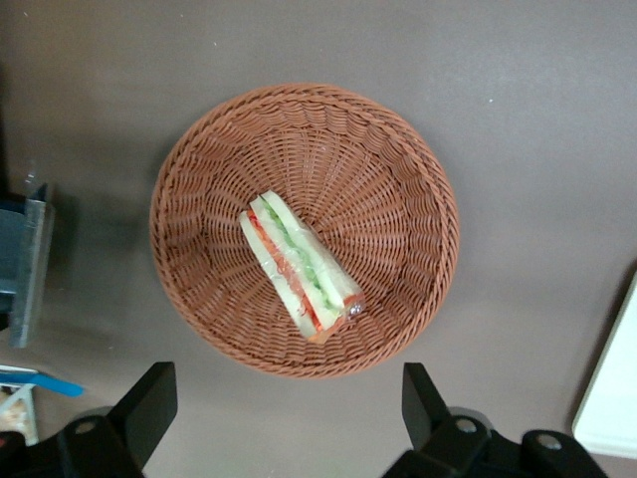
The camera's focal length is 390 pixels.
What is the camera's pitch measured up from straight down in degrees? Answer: ~18 deg
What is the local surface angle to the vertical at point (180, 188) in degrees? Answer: ~32 deg
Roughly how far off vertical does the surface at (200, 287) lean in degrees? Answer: ~32 deg
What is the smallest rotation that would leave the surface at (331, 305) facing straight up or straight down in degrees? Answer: ~44 deg
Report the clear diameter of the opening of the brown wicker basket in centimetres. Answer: ~27.5 cm
